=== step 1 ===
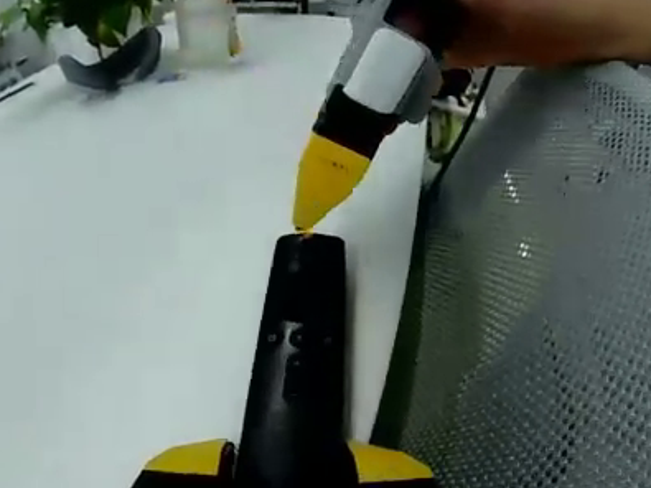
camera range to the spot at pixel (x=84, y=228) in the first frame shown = 204 mm
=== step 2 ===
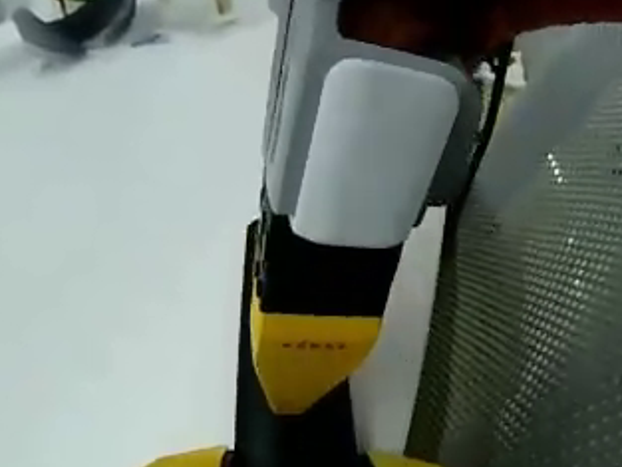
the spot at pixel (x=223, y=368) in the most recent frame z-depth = 149 mm
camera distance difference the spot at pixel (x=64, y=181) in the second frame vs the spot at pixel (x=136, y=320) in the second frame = 74 mm
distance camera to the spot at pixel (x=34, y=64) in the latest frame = 433 mm
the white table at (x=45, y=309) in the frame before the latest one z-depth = 152 mm
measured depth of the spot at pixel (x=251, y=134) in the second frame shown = 280 mm
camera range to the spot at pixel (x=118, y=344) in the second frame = 154 mm
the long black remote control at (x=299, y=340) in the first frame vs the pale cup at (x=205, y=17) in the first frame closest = the long black remote control
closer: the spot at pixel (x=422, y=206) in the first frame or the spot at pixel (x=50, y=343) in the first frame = the spot at pixel (x=50, y=343) in the first frame
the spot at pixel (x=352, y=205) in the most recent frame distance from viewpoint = 64 mm
